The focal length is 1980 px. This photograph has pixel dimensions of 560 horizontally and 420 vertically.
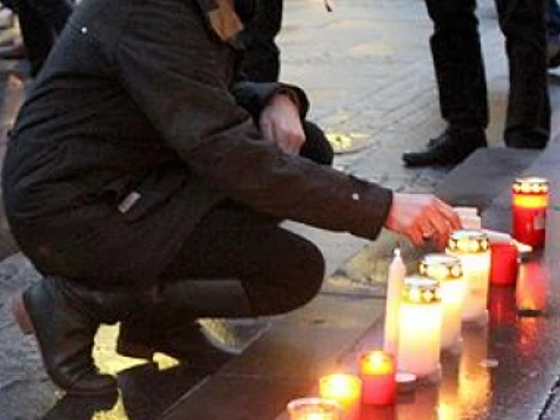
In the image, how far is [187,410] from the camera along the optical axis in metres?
4.76

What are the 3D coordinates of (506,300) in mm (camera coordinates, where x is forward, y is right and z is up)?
(5402, 614, -246)

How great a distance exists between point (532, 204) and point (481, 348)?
1.04 meters

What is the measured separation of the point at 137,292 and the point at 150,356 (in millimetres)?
381

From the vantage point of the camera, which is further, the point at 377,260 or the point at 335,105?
the point at 335,105

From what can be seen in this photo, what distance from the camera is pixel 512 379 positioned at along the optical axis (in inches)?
186

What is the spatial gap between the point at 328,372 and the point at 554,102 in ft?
14.9

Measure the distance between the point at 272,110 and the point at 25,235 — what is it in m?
0.80

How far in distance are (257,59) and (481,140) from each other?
0.99m

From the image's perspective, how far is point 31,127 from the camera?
197 inches

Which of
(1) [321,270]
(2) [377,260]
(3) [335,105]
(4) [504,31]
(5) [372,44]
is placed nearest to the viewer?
(1) [321,270]

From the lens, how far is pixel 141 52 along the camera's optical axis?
4718 millimetres

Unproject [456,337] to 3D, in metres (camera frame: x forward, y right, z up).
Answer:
(4.98, 0.44, -0.32)

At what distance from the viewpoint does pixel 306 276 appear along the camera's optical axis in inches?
204

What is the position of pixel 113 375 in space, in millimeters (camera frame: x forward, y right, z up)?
(5280, -445, -443)

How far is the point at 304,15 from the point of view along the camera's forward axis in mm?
13831

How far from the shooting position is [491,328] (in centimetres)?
516

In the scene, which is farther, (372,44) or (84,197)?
(372,44)

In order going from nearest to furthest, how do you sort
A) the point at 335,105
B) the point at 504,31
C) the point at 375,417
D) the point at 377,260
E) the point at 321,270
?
the point at 375,417
the point at 321,270
the point at 377,260
the point at 504,31
the point at 335,105

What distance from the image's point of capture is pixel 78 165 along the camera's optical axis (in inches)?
194

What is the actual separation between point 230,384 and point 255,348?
32cm

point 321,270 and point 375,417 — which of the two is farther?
point 321,270

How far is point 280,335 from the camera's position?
5404 mm
